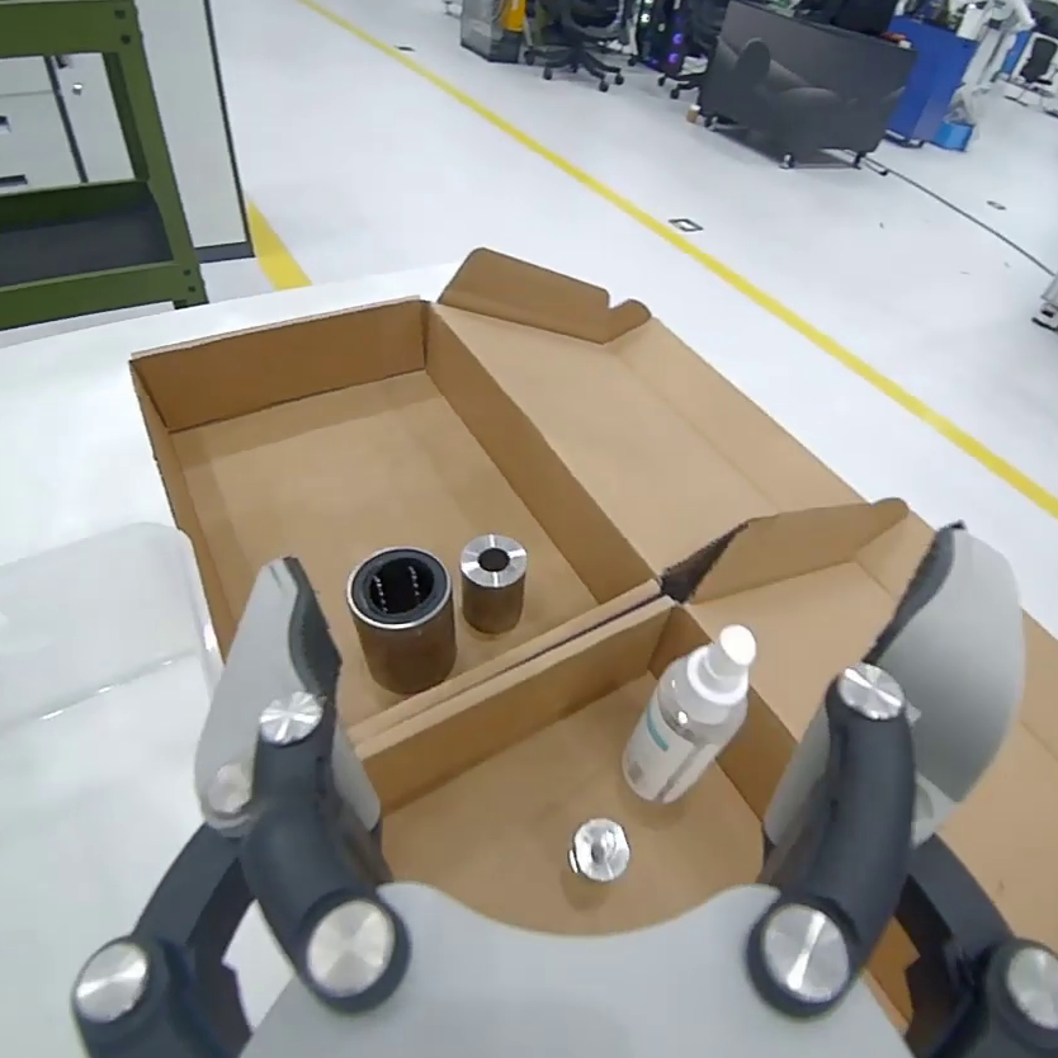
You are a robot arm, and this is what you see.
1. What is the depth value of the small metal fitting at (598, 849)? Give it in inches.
11.4in
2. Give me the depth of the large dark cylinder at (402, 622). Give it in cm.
29.7cm
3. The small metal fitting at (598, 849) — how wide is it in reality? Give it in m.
0.029m
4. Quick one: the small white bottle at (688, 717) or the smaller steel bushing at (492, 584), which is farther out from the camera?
the smaller steel bushing
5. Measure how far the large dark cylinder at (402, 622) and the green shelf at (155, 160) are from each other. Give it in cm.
88.9cm
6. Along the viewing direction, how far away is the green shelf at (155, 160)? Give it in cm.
78.2cm
